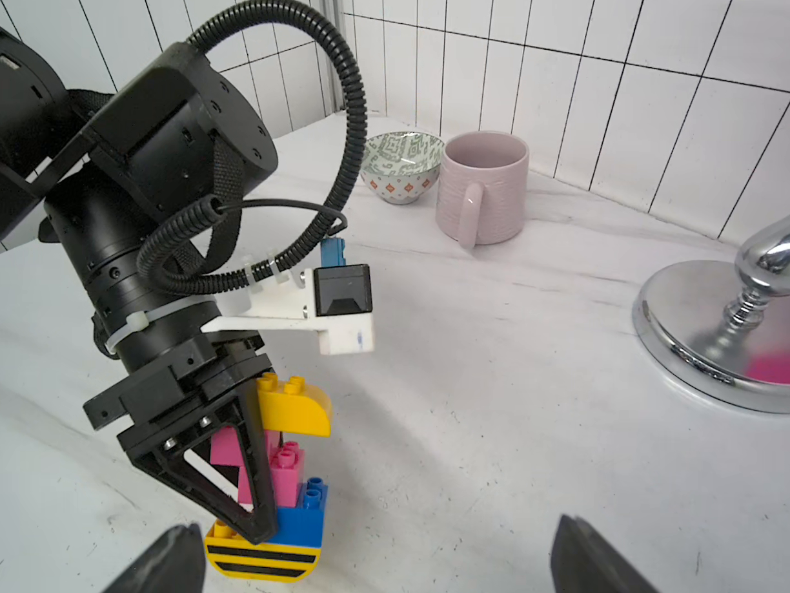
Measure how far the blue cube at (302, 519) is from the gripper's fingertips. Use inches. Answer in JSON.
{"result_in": 6.5}
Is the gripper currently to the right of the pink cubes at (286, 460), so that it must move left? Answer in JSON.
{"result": true}
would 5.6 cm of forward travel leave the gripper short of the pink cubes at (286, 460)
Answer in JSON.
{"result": true}
